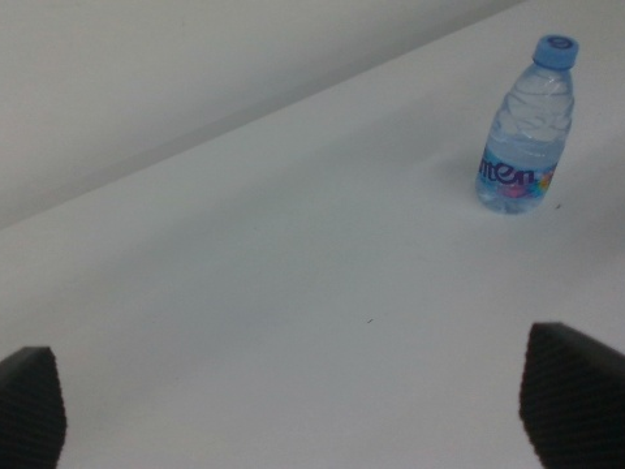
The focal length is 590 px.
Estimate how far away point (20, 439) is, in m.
0.101
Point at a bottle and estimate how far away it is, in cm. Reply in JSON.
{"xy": [524, 128], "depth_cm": 49.7}
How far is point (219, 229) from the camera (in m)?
0.569
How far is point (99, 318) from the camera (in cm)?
50.3
